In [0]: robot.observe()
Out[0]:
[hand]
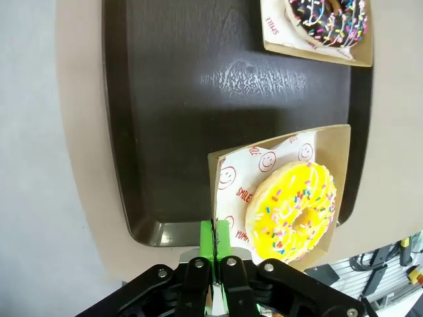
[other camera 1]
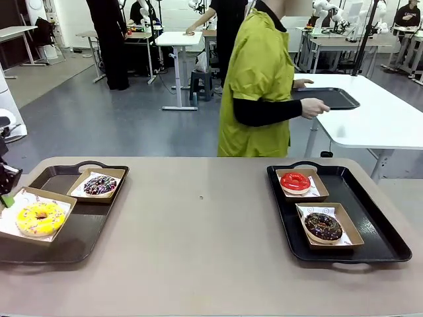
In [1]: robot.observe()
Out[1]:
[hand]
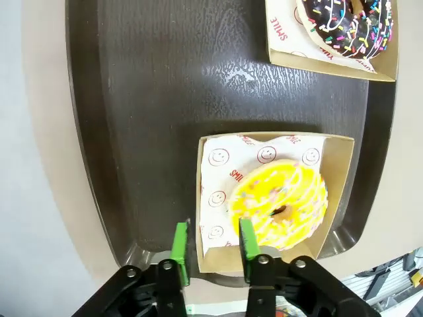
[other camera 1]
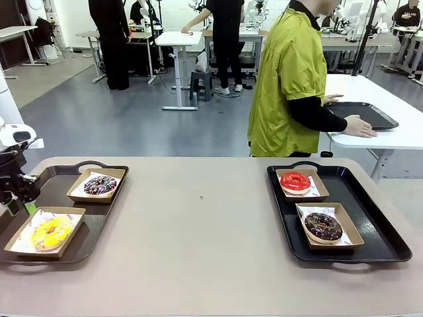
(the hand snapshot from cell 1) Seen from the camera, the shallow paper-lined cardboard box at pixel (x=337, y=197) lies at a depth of 20.5 cm.
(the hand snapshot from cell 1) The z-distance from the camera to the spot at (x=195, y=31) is 17.0 cm.
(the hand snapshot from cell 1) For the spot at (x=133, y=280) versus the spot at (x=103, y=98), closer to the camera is the spot at (x=133, y=280).
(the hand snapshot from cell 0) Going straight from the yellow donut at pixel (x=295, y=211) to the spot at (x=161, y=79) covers 17.7 cm.
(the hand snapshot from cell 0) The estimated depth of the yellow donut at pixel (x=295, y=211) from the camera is 18.4 cm.
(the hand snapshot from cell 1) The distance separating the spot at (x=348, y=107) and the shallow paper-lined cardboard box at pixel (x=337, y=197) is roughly 8.8 cm.
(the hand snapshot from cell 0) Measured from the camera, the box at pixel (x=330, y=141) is 19.9 cm away.
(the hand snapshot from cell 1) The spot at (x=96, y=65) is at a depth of 17.1 cm.
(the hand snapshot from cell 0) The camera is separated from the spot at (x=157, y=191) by 27.2 cm.
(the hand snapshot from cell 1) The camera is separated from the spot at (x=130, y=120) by 19.5 cm.
